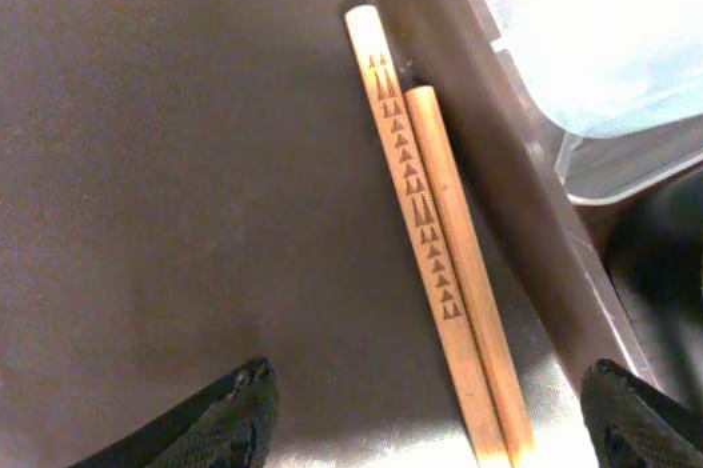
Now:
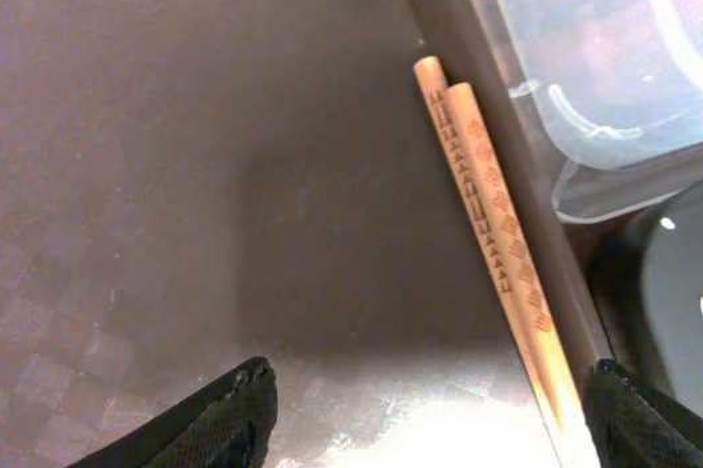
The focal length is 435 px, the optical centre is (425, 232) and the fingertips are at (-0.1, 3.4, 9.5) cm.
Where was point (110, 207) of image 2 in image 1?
out of view
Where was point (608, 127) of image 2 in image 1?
[609, 85]
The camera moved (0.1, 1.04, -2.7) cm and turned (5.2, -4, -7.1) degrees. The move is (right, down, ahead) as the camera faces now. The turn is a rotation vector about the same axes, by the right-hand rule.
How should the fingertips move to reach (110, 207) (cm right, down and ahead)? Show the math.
Match in image 1: out of view, so can't triangulate
Depth ≈ 12.4 cm
Right of the camera = (x - centre x) · depth / focal length = (110 - 425) · 12.4 / 435 = -9.0 cm
Down from the camera = (y - centre y) · depth / focal length = (207 - 232) · 12.4 / 435 = -0.7 cm
From the fingertips = (right, down, depth) - fingertips = (-9.0, -0.7, 12.4) - (-0.1, 3.4, 9.5) = (-8.9, -4.1, 2.9) cm
Between the fingers? no
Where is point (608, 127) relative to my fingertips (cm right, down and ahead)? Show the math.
Match in image 1: (609, 85)
Lens distortion: small
Corrected for the turn = (609, 85) rotated by (-5.2, 4, 7.1) degrees = (656, 149)
Disparity in x = 656 - 608 = 48 px
Pixels from centre = 656 - 425 = 231 px
Depth = (focal length · move right - pixels from centre · move ahead) / disparity = (435 · 0.1 - 231 · (-2.7)) / 48 = (43.5 - (-623.7)) / 48 = 667.2 / 48 = 13.9 cm
Right of the camera = (x - centre x) · depth / focal length = (608 - 425) · 13.9 / 435 = 5.8 cm
Down from the camera = (y - centre y) · depth / focal length = (127 - 232) · 13.9 / 435 = -3.4 cm
From the fingertips = (right, down, depth) - fingertips = (5.8, -3.4, 13.9) - (-0.1, 3.4, 9.5) = (5.9, -6.8, 4.4) cm
Between the fingers? no
